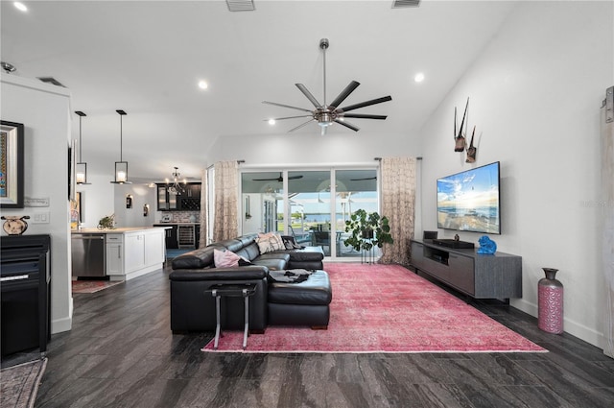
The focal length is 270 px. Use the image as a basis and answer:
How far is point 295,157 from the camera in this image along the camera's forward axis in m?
6.35

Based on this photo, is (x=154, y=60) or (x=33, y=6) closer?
(x=33, y=6)

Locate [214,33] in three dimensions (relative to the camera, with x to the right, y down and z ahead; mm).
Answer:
(-1240, -2286, 3549)

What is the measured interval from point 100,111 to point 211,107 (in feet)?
7.35

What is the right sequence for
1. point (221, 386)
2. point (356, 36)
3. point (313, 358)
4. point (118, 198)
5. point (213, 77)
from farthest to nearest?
point (118, 198) > point (213, 77) > point (356, 36) > point (313, 358) > point (221, 386)

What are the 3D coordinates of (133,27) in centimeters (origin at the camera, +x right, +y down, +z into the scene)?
(-220, -225, 337)

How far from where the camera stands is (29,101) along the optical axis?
2.56 m

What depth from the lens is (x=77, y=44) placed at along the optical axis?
356cm

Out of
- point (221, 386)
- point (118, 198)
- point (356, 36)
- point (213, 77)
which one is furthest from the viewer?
point (118, 198)

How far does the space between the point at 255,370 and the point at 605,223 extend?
3091 mm

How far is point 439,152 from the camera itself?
5348 millimetres

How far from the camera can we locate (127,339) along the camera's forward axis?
254 centimetres

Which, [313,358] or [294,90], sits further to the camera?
[294,90]

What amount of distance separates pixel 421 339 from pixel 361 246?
3.75 metres

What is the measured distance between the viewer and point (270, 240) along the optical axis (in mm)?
5293

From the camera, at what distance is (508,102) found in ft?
11.4

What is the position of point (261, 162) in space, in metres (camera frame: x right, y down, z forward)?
(-1.10, -1.00, 6.40)

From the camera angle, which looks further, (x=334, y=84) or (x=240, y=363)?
(x=334, y=84)

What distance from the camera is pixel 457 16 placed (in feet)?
11.4

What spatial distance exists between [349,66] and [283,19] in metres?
1.28

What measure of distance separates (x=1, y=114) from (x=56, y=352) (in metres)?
2.21

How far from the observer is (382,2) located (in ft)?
10.5

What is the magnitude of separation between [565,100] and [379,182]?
3.87m
